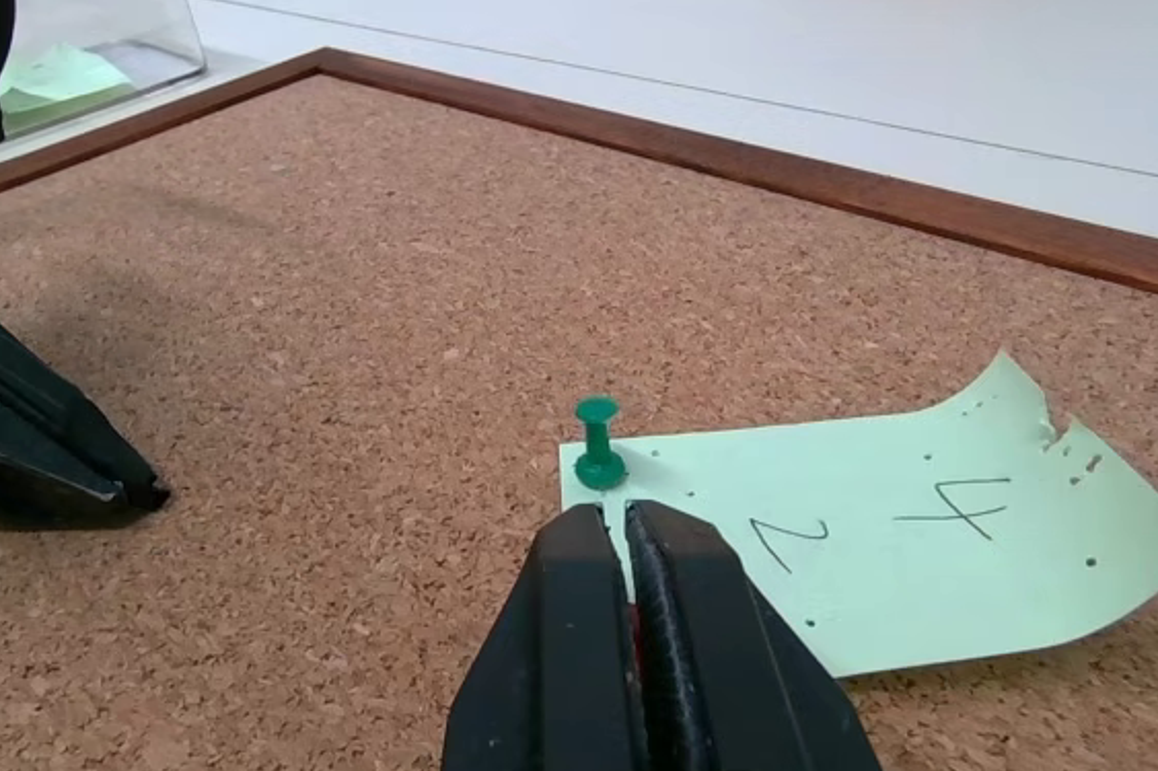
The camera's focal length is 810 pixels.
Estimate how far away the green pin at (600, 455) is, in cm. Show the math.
Physical size ≈ 1.4 cm
Edge pixels: (600, 397), (600, 488)
Size in the image = 488 - 397 = 91 px
Distance = focal length · physical size / size in the image = 810 · 1.4 / 91 = 12.5 cm
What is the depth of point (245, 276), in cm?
18.8
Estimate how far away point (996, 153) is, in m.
0.223
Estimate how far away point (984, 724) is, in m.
0.093
